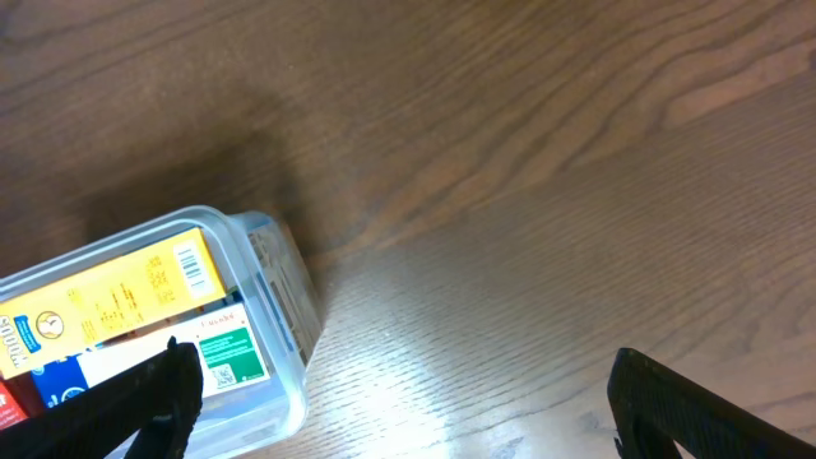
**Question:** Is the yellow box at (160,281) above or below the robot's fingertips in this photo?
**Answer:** The yellow box at (160,281) appears above the robot's fingertips in the photo.

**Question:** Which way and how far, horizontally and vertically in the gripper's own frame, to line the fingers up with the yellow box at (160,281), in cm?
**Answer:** Move 13.1 cm to the left and 4.6 cm down.

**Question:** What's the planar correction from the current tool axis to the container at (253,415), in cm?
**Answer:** To center the container at (253,415) on the tool axis, the gripper moves 9.5 cm to the left and 14.3 cm down.

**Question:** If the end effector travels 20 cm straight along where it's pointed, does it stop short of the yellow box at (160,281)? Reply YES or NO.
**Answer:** NO

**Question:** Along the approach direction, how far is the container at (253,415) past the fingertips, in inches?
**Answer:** Around 4.5 in to go.

